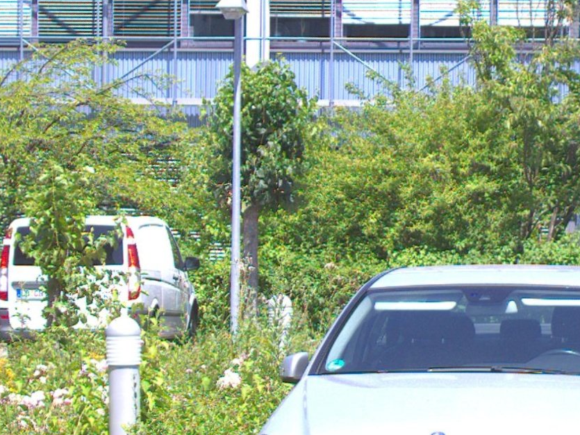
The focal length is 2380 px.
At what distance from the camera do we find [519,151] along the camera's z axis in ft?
116

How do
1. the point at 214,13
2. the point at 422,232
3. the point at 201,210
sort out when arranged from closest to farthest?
the point at 422,232 → the point at 201,210 → the point at 214,13

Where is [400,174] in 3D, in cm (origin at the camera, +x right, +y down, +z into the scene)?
(164, -63, 3541)

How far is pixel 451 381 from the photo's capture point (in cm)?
1000

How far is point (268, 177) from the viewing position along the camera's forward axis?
31441mm

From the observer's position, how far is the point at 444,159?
3474cm

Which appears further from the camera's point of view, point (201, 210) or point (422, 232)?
point (201, 210)

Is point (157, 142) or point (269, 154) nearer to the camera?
point (269, 154)

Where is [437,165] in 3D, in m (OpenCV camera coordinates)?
(2.16, -0.77, 34.93)

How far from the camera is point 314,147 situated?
3157 centimetres

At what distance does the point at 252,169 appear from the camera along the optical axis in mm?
31209

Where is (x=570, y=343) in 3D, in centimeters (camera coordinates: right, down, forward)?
(123, 55, 1039)

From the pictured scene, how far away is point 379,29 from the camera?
48.7 m

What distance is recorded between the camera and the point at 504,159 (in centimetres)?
3524

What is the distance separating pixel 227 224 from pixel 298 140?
535 centimetres

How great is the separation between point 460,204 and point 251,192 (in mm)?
4133

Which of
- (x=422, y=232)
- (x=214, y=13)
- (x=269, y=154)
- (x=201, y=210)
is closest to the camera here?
(x=269, y=154)

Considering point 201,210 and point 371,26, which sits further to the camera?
point 371,26

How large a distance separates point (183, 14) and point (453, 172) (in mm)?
18451

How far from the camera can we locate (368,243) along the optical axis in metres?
36.6

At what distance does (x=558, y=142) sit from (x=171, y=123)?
309 inches

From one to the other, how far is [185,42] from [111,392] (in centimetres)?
3309

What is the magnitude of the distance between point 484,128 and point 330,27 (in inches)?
696
